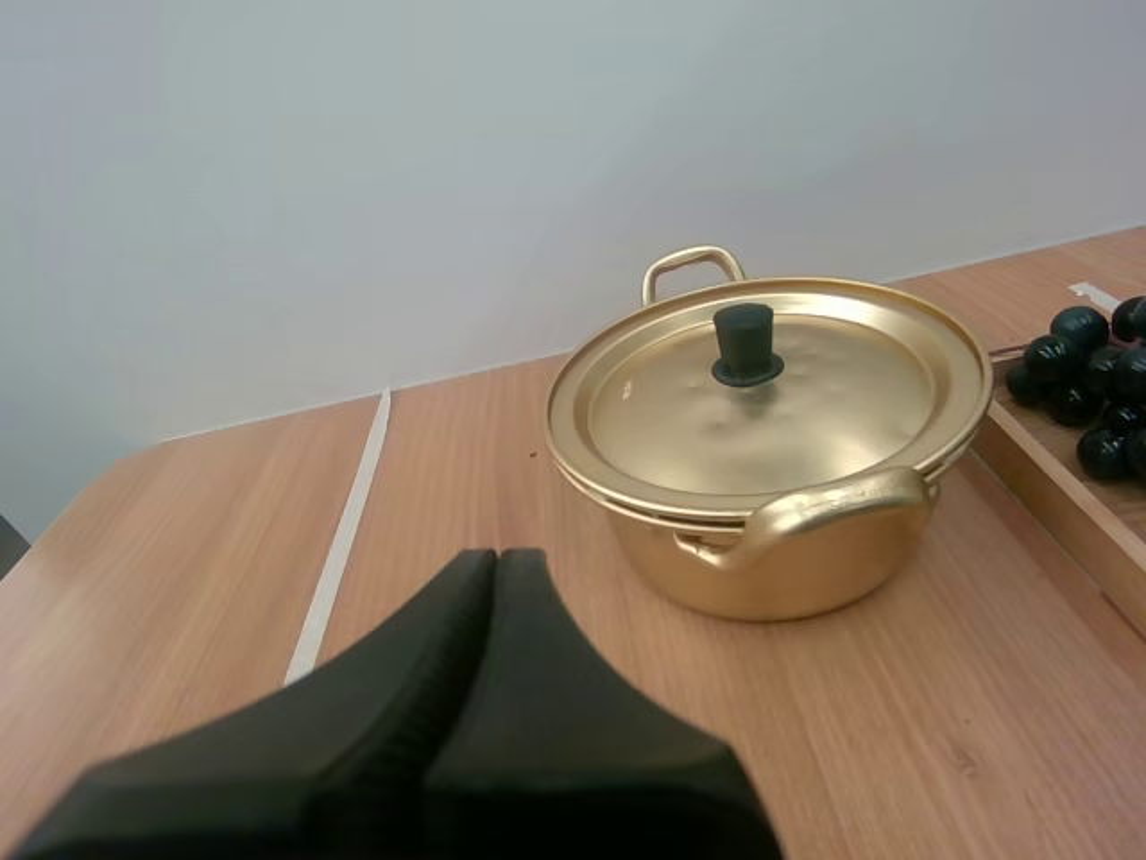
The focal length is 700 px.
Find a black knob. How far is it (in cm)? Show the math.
Position in the image: (747, 346)
Edge pixels: (747, 303), (747, 386)
Size in pixels = 386 - 303 = 83 px
Actual size ≈ 3.2 cm
Depth = focal length · actual size / size in pixels = 700 · 3.2 / 83 = 27.0 cm
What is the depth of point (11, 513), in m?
0.553
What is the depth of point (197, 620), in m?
0.343
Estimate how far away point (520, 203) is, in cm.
44.0
